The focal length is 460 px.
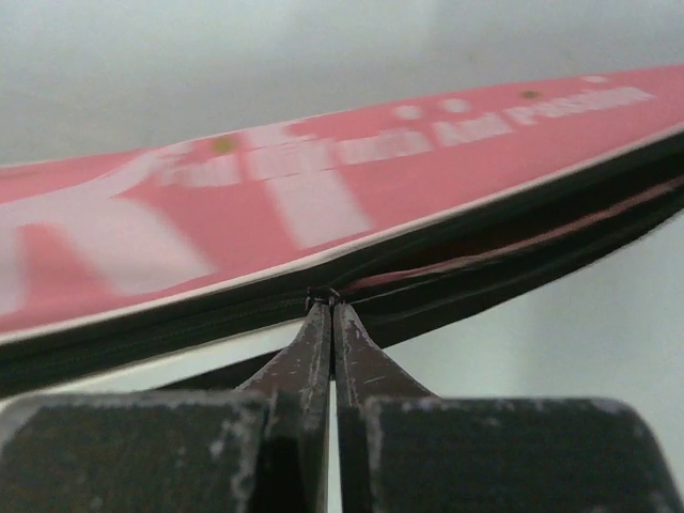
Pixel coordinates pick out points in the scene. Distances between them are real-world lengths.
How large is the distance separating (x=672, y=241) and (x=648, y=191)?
0.421 ft

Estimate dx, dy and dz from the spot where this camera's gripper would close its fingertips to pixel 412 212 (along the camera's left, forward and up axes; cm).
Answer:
(-3.0, 2.8, 3.5)

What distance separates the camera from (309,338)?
10.9cm

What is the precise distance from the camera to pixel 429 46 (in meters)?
0.307

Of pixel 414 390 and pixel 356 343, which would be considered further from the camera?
pixel 356 343

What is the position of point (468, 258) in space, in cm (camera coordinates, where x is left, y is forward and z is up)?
(-4.8, 17.6, -0.1)

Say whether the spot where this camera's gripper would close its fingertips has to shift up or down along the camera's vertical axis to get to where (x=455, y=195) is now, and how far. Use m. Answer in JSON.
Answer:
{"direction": "up", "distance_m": 0.042}

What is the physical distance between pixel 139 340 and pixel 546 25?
32.0 cm

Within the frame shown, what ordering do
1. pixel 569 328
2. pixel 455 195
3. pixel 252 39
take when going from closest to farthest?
pixel 455 195 → pixel 569 328 → pixel 252 39

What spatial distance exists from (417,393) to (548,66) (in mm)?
298

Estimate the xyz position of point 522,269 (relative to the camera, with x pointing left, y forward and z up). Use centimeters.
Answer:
(-7.1, 18.4, -0.5)

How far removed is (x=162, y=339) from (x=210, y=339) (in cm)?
1.6

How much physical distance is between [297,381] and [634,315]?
27.5 centimetres

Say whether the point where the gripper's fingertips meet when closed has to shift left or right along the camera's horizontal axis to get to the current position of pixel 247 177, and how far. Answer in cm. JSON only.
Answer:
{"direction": "left", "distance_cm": 3.8}

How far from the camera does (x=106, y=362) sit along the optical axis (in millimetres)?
156

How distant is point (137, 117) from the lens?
11.45 inches

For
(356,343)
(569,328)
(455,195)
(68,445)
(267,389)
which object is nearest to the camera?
(68,445)

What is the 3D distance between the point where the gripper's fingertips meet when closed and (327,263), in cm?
2.1

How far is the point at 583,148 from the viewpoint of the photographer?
0.627 feet

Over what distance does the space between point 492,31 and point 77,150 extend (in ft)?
0.926

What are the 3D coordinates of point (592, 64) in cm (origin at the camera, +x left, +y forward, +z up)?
(-16.7, 30.8, 12.8)

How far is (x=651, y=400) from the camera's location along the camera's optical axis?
0.909 feet

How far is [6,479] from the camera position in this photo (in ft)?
0.101

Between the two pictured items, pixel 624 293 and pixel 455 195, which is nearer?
pixel 455 195

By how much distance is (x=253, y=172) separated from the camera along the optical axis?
0.200m

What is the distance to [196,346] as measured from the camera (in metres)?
0.160

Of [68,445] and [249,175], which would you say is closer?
[68,445]
